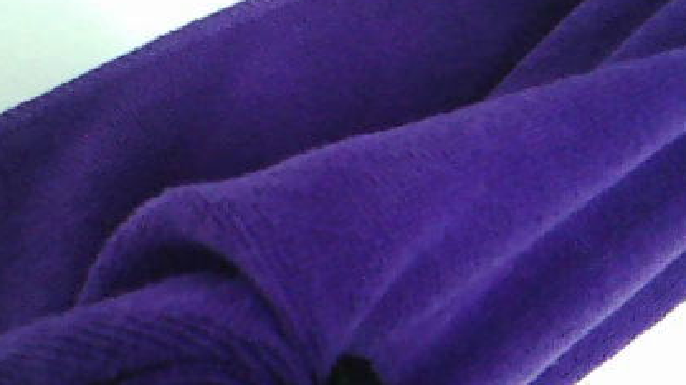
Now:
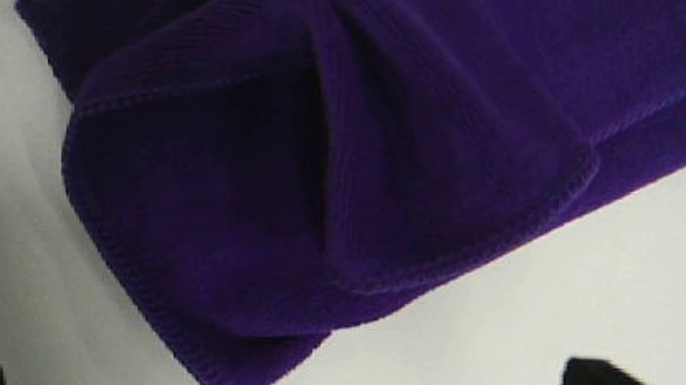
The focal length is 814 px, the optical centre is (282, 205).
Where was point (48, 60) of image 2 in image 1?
out of view
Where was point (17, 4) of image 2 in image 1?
out of view
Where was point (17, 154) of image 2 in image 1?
out of view
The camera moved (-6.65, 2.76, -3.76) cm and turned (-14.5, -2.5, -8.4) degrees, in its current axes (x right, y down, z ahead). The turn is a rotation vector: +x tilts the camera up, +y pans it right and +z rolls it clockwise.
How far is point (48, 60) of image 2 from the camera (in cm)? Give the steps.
Same point in image 1: out of view, so can't triangulate
Depth ≈ 19.6 cm
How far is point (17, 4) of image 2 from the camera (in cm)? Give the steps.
Same point in image 1: out of view, so can't triangulate
Depth ≈ 19.3 cm
